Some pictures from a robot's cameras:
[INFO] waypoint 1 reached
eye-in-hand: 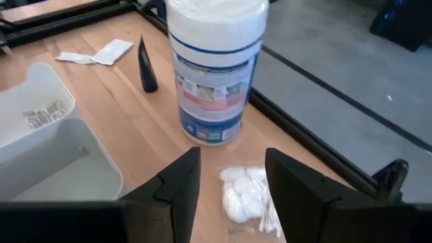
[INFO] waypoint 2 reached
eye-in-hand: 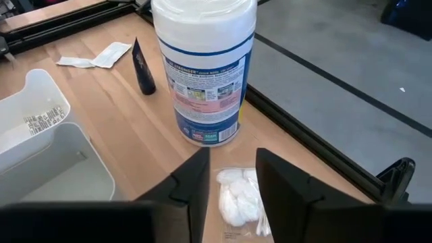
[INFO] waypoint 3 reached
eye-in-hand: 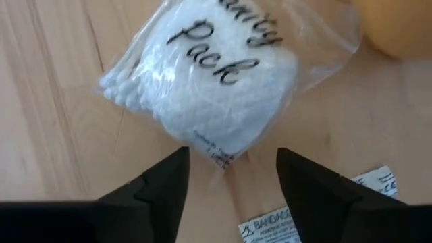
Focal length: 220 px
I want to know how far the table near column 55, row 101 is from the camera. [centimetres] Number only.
12.4
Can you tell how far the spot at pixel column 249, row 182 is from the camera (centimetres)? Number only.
12.5
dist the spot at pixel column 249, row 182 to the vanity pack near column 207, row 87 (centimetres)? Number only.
6.4
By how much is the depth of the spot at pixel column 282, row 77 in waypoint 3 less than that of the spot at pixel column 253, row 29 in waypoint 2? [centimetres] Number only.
13.1
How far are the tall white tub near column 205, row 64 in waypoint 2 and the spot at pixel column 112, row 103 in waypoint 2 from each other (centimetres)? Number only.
26.9
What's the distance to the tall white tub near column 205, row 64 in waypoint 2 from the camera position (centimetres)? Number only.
21.4
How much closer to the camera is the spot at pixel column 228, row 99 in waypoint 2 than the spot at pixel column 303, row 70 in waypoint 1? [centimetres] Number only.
154.7
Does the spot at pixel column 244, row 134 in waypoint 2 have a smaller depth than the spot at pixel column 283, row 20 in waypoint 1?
yes
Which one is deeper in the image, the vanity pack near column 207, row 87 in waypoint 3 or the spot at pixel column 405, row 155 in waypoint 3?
spot at pixel column 405, row 155 in waypoint 3
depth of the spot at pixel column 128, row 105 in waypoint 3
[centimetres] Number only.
10.7
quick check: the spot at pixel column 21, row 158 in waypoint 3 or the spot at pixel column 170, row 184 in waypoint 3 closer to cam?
spot at pixel column 170, row 184 in waypoint 3
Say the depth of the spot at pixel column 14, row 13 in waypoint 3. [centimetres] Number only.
12.0
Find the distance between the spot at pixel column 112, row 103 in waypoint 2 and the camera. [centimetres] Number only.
40.9
